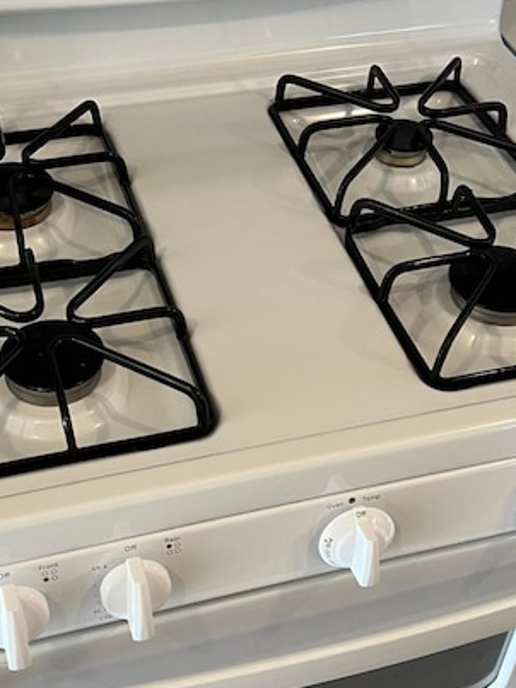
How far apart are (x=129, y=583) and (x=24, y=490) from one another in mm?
83

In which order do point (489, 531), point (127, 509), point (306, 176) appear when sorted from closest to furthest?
point (127, 509), point (489, 531), point (306, 176)

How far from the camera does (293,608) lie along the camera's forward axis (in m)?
0.79

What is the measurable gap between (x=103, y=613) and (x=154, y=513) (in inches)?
3.6

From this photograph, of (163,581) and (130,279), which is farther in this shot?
(130,279)

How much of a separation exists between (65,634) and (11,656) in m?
0.07

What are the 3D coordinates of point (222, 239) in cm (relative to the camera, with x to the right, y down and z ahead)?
(-3, -8, 89)

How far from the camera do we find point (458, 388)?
0.77 metres

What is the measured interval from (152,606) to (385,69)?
0.61m

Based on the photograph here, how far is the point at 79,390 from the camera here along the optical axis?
75cm

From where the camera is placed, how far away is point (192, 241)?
89 cm

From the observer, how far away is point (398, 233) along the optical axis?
36.4 inches

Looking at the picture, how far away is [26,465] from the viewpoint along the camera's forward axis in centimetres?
70

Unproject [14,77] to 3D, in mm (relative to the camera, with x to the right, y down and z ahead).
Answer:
(-215, -235, 1029)

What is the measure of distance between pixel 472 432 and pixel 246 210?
0.94ft

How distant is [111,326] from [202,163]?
0.76 ft

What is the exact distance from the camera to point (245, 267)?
34.2 inches

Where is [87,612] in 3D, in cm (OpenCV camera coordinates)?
(-11, 17, 73)

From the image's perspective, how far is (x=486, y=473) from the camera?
763 millimetres

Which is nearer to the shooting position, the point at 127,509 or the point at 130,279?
the point at 127,509

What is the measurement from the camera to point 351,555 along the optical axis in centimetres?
74

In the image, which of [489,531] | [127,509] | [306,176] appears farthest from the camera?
[306,176]

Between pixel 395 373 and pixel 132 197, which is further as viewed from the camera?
pixel 132 197
